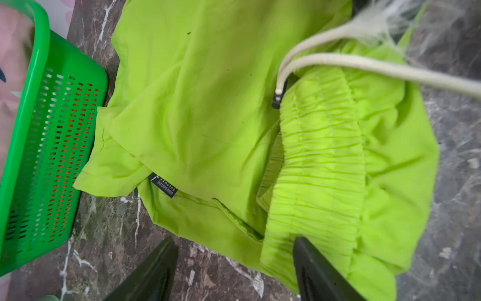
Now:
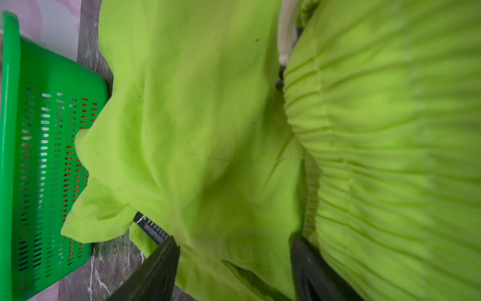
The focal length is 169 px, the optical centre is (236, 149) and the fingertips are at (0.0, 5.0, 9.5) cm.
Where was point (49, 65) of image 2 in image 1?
[65, 52]
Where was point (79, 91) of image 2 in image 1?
[86, 78]
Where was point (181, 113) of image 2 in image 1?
[198, 108]
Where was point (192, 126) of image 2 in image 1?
[204, 117]
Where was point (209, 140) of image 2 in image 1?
[215, 128]
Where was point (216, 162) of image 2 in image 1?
[218, 143]
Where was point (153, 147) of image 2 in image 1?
[178, 128]
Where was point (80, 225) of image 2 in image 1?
[94, 182]
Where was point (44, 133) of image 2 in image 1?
[50, 109]
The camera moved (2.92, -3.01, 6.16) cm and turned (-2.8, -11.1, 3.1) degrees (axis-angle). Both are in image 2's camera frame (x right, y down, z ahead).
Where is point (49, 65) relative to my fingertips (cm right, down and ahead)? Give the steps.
In image 1: (65, 52)
Lens distortion: small
Without the rotation = (65, 52) rotated by (2.8, 11.1, -3.1) degrees = (114, 64)
Parallax in x = 114 - 49 = 65 px
Pixels from centre = 114 - 236 = -122 px
Depth = (focal length * move right - pixels from centre * move ahead) / parallax = (169 * 2.92 - (-122) * 6.16) / 65 = (493.48 - (-751.52)) / 65 = 1245 / 65 = 19.2 cm
Right of the camera ≈ -21.3 cm
Down from the camera ≈ -9.0 cm
Offset = (right, down, depth) - fingertips = (-21.3, -9.0, 19.2) - (0.0, 5.0, 9.5) = (-21.3, -14.0, 9.7) cm
Would the fingertips close on that exact spot? no
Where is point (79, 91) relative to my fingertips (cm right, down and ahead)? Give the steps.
In image 1: (86, 78)
Lens distortion: small
Without the rotation = (86, 78) rotated by (2.8, 11.1, -3.1) degrees = (131, 85)
Parallax in x = 131 - 79 = 52 px
Pixels from centre = 131 - 236 = -105 px
Depth = (focal length * move right - pixels from centre * move ahead) / parallax = (169 * 2.92 - (-105) * 6.16) / 52 = (493.48 - (-646.8)) / 52 = 1140.28 / 52 = 21.9 cm
Right of the camera ≈ -20.4 cm
Down from the camera ≈ -7.1 cm
Offset = (right, down, depth) - fingertips = (-20.4, -7.1, 21.9) - (0.0, 5.0, 9.5) = (-20.4, -12.1, 12.4) cm
Would the fingertips close on that exact spot? no
